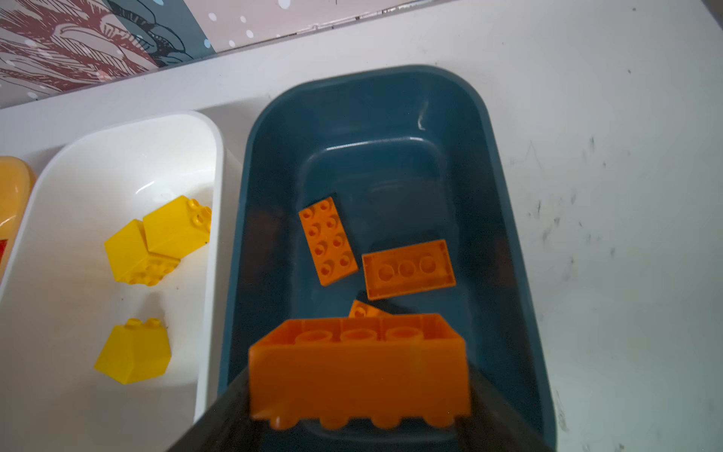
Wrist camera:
The along-axis distance from the fingertips to the blue tray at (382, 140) works out to 175 millimetres.
According to the wrist camera, the blue tray sits relative to the claw's center line at 48 millimetres up.
Measured sideways from the fingers, the position of the blue tray is 19 millimetres to the right.
